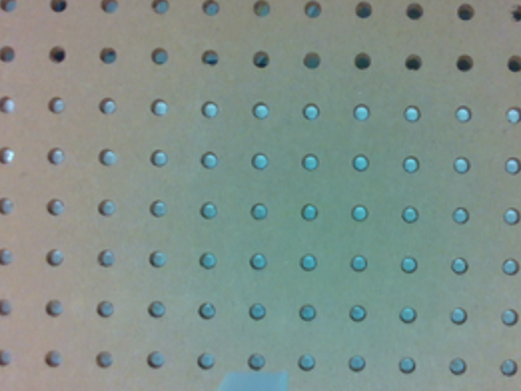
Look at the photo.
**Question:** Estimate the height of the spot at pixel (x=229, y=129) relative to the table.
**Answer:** It's 0.0 cm up.

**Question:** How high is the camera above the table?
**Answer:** The camera is at 30.9 cm.

